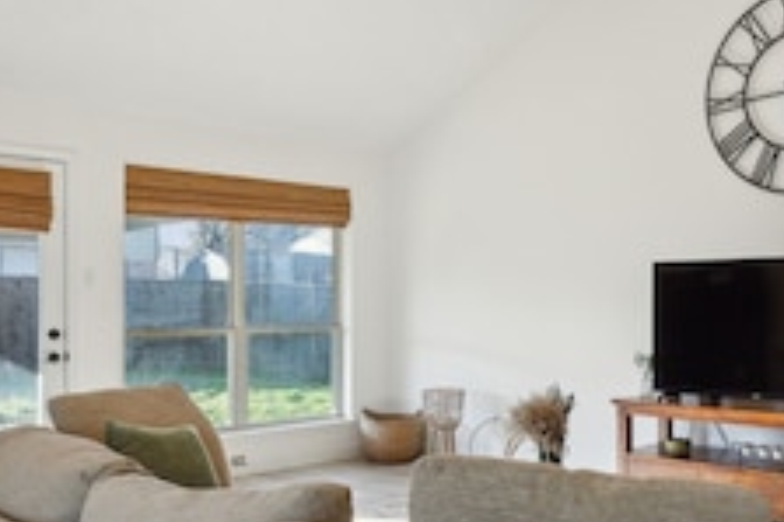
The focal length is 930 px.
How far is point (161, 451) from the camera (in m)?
2.74
